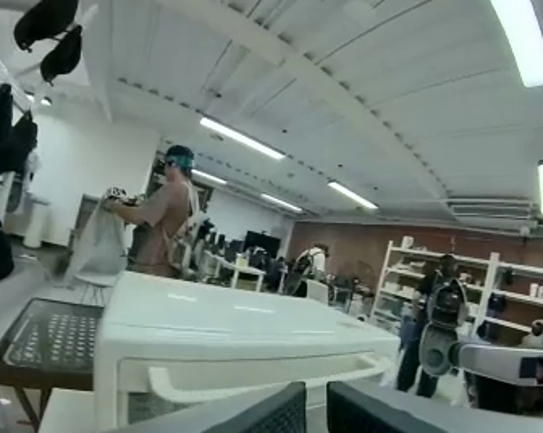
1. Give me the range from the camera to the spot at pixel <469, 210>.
about 3.19 metres
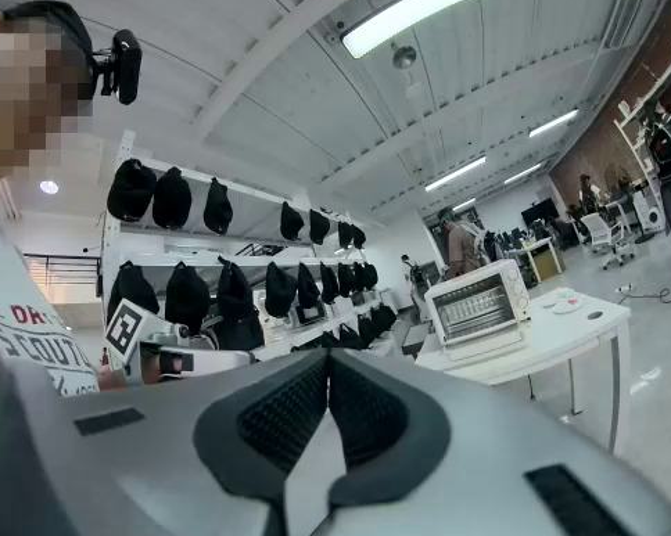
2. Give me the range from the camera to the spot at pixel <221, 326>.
about 0.81 metres
